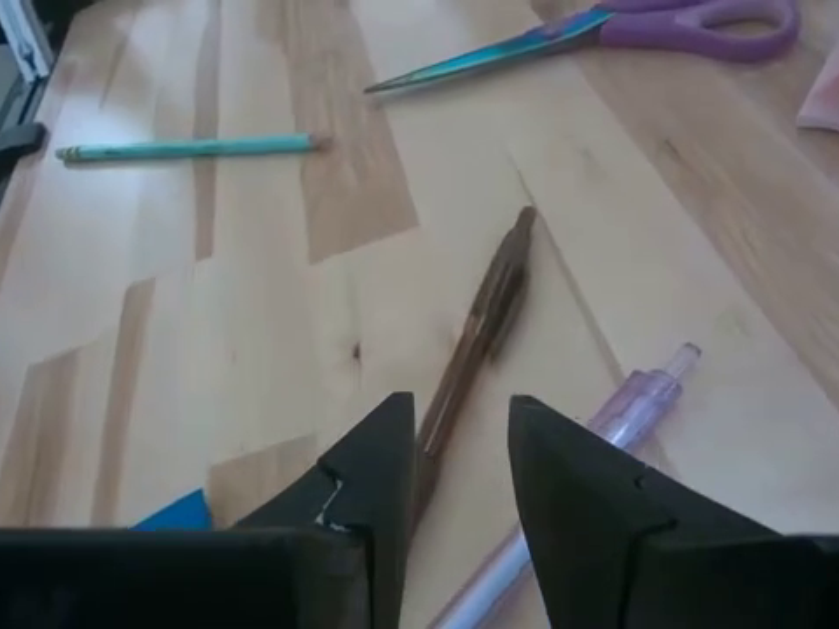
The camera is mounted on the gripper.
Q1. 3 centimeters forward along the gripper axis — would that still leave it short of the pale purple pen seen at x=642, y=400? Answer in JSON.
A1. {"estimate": true}

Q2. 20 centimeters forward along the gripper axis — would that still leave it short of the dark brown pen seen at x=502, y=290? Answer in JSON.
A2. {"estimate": false}

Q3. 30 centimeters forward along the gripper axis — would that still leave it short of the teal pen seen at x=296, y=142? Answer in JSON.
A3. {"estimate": false}

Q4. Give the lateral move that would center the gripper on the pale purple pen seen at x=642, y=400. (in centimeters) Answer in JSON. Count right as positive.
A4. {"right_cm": 5.4}

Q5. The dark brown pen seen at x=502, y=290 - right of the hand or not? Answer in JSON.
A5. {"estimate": true}

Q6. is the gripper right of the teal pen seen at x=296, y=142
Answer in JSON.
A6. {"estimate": true}

